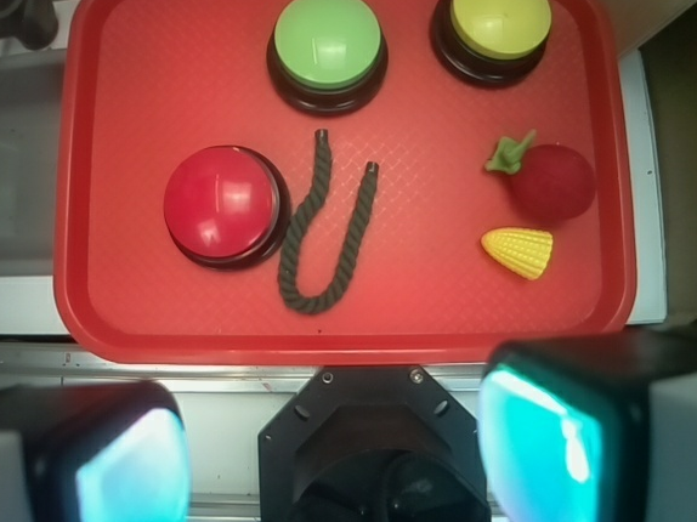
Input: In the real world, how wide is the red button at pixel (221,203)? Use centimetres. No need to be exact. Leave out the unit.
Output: 8
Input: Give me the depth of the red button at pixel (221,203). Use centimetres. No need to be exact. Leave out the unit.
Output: 25
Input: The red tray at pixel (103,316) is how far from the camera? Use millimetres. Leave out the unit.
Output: 280
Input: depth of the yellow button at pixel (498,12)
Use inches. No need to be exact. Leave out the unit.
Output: 10
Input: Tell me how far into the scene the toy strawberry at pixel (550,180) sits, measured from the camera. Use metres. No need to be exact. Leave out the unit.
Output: 0.26
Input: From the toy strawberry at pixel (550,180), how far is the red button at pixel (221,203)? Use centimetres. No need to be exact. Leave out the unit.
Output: 21
